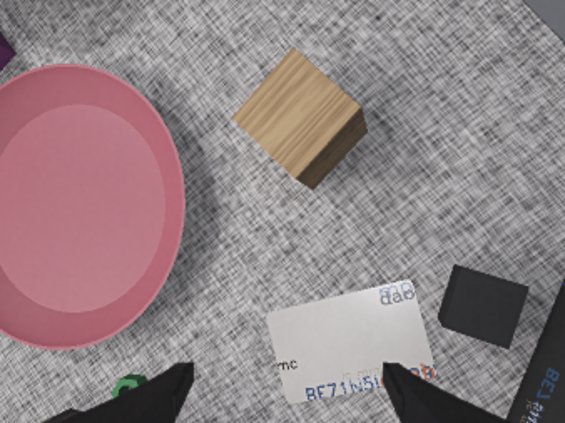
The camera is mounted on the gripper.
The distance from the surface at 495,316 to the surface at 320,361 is 3.8 in.
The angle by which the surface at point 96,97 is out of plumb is 57 degrees.
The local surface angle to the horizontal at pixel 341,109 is 1 degree.
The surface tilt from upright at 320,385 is 90 degrees.
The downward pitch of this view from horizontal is 74 degrees.
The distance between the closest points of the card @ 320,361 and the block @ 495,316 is 0.3 in.
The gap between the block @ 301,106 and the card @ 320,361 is 2.4 in.
